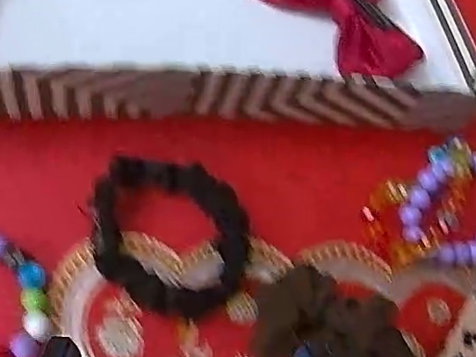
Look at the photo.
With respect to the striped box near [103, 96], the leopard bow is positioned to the right in the frame.
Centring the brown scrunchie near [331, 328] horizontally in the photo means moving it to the left.
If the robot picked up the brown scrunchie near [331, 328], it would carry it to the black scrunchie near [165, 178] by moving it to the left in the frame.
